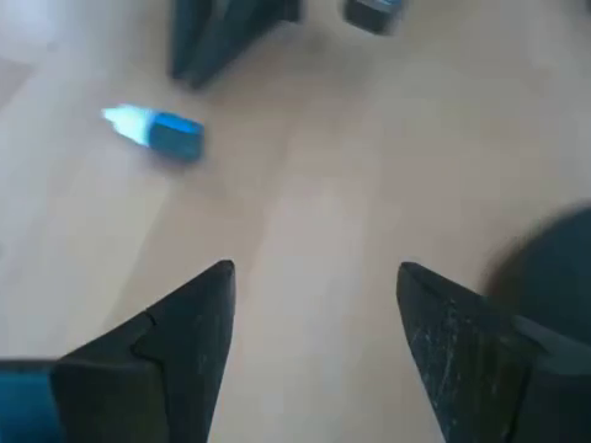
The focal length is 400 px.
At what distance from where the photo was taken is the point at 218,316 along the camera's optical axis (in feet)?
0.287

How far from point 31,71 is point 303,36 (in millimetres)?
160

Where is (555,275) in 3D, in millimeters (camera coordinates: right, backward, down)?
(104, -161, 21)

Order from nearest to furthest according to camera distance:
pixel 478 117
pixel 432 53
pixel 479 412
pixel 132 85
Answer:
pixel 479 412 < pixel 132 85 < pixel 478 117 < pixel 432 53

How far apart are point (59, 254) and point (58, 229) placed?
0.012 metres

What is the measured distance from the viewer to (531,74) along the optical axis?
0.269 m

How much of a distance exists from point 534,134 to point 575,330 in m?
0.134

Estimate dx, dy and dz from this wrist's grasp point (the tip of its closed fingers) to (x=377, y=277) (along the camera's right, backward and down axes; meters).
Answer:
(0.029, -0.071, 0.007)

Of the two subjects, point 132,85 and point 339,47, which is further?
point 339,47

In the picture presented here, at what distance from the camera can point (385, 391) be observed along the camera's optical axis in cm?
15.6

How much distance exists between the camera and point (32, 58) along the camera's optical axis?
0.714 ft

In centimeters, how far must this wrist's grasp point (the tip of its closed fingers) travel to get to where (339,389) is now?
6.5

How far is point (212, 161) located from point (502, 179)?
0.510ft

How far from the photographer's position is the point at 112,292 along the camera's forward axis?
0.526ft

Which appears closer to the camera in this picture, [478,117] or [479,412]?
[479,412]

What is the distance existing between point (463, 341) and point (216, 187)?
14.0 centimetres

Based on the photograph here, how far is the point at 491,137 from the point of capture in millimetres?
234

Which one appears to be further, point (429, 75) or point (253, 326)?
point (429, 75)

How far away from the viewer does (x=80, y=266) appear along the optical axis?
164 millimetres

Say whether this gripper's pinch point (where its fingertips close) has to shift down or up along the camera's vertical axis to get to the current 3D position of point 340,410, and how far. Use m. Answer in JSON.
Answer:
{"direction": "down", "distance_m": 0.053}

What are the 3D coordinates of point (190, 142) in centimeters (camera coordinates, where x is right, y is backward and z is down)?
(-4.9, -18.6, -3.7)

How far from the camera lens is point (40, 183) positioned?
180 mm

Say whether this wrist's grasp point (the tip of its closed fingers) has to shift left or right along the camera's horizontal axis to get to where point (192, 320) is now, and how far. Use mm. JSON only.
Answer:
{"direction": "left", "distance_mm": 27}

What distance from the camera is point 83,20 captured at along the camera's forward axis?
0.780ft

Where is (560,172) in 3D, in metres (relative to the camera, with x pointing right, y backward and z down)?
(0.149, -0.228, -0.027)

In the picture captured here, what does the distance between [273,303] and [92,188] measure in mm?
99

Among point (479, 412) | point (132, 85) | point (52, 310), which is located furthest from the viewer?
point (132, 85)
